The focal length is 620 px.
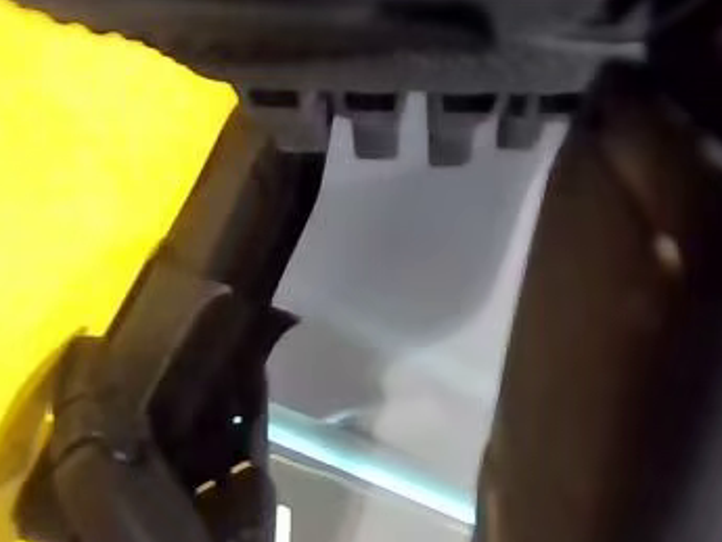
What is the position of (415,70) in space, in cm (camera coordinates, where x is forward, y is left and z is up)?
(6.6, -0.6, 2.2)

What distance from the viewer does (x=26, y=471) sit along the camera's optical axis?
30.5 cm

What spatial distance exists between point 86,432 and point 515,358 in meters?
0.25

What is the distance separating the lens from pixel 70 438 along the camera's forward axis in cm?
27.9

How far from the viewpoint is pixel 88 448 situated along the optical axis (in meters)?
0.28

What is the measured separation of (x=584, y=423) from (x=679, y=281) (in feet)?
0.06

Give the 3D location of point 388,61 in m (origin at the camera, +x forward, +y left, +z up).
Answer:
(0.065, -0.003, 0.022)

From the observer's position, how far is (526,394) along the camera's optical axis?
65 mm

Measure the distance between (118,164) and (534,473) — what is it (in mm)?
229

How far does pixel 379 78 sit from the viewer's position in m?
0.07

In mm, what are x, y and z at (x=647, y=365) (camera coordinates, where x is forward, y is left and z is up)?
(49, -23, -8)

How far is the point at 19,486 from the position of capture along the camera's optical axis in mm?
305

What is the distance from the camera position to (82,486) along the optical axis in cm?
27.1

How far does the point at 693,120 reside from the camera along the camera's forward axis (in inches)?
1.79

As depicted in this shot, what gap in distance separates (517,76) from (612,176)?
2.0cm

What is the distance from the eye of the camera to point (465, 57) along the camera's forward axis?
2.45 inches

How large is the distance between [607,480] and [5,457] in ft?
0.92

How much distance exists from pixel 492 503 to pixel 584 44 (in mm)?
52
